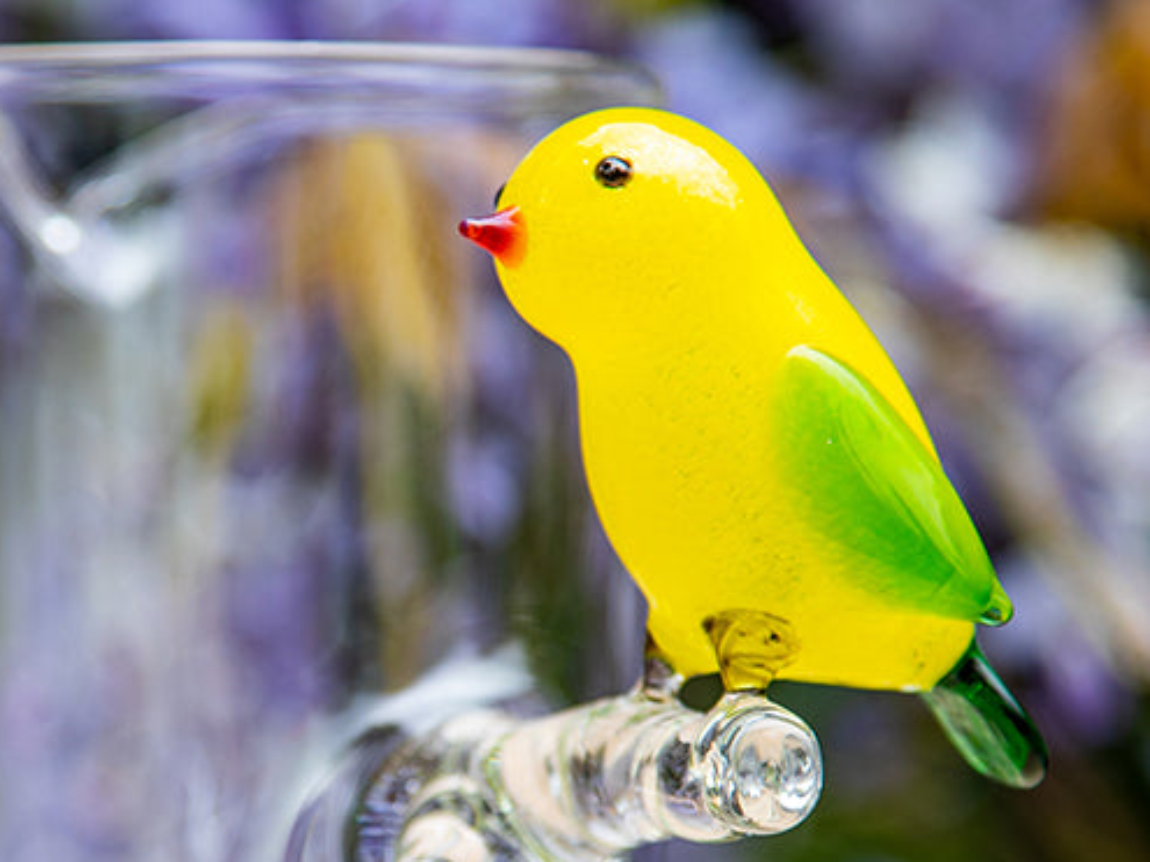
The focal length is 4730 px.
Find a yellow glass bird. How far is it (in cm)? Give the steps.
Pixel: (749, 428)
Endpoints: (551, 138), (1016, 784)
Size in the image = √((1016 − 551)² + (784 − 138)²) = 796 px
Actual size ≈ 6.9 cm
Distance from the camera = focal length × actual size / size in the image = 4730 × 6.9 / 796 = 41.0 cm
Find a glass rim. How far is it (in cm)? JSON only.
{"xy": [224, 61], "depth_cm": 47.6}
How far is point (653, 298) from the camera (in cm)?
41.2
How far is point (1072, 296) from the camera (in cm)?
75.6
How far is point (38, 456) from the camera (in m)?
0.491
